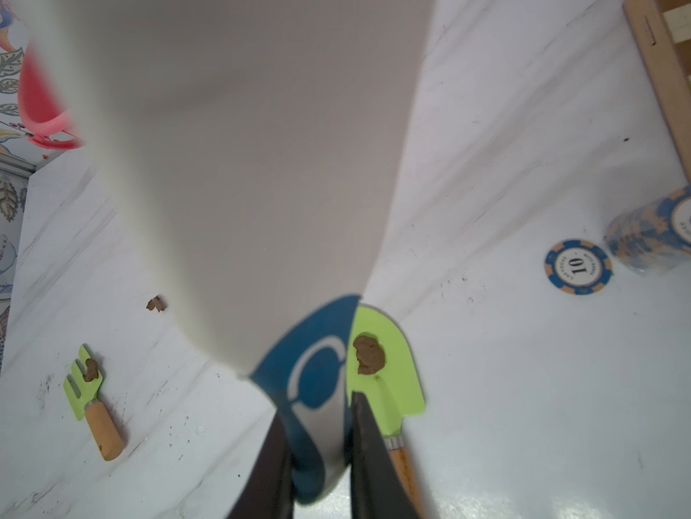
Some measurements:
The spot at pixel (493, 234) has a depth from the camera of 10.6 inches.
The distance from the spot at pixel (85, 301) to the spot at pixel (3, 61) is 16.1 inches.
The distance from the spot at pixel (135, 304) to the spot at pixel (475, 19) is 21.6 inches.
The range from the camera to the spot at pixel (439, 421) is 10.2 inches.
Measured point to point, the spot at pixel (439, 421) and the spot at pixel (531, 379) are 3.1 inches apart.
